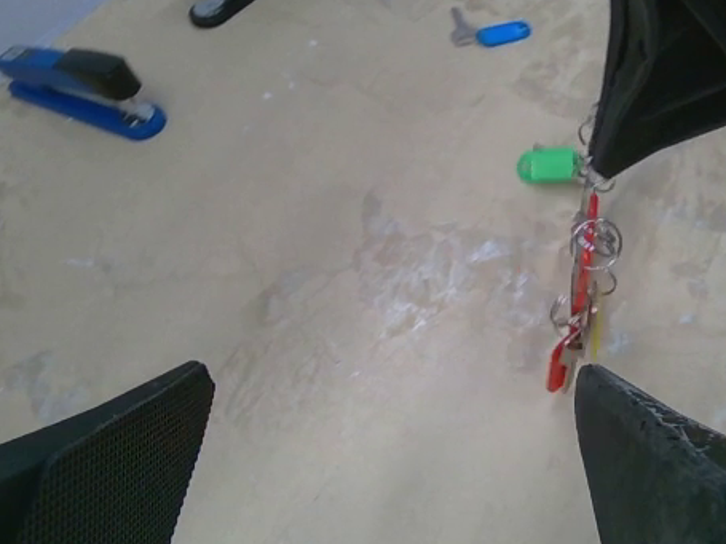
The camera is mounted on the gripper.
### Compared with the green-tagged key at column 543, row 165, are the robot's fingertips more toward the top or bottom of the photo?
Bottom.

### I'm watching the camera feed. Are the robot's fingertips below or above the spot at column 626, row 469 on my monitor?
Above.

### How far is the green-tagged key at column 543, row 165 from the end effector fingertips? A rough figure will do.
0.32 m.

